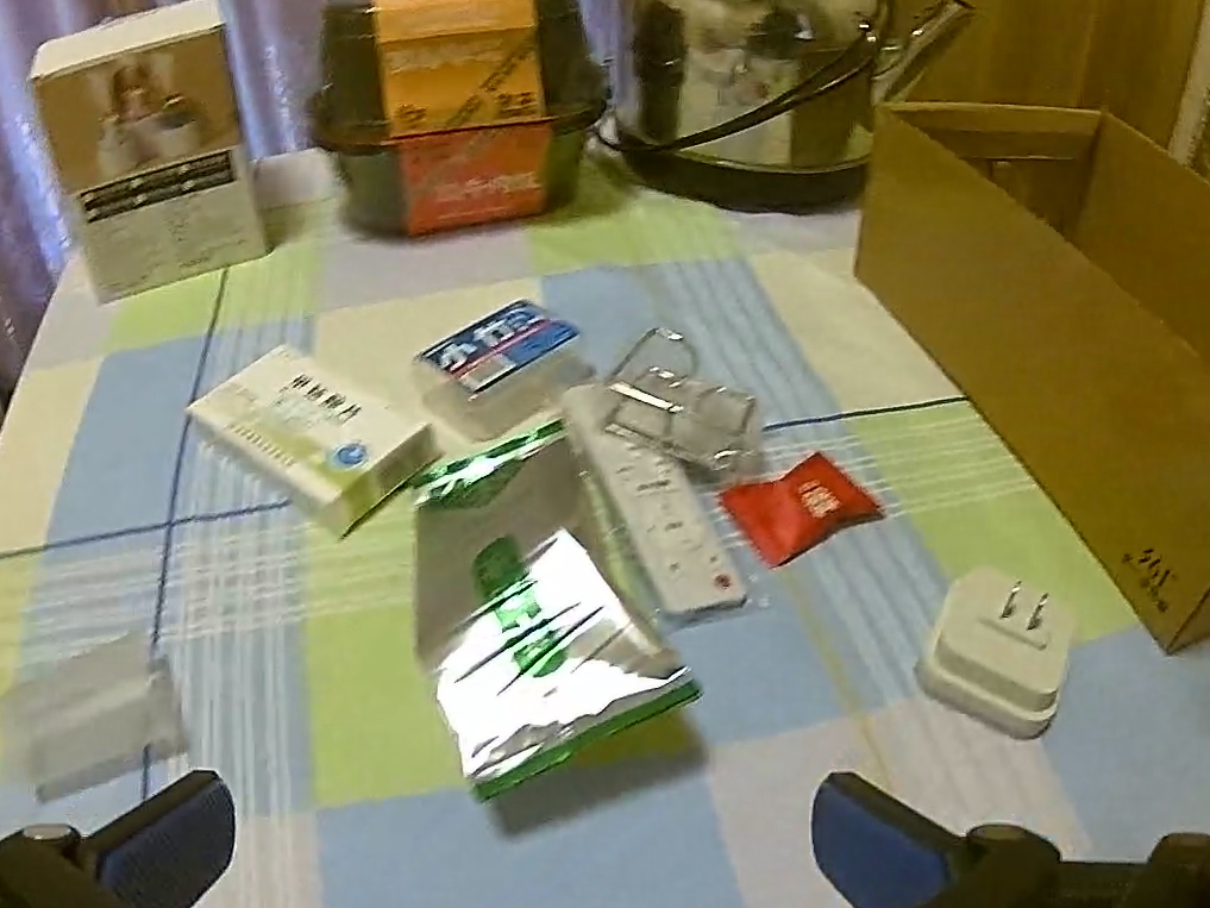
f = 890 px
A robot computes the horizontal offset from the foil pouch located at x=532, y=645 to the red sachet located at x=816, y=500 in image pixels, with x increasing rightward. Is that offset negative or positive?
Positive.
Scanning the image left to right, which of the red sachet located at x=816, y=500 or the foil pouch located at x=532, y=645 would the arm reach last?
The red sachet.
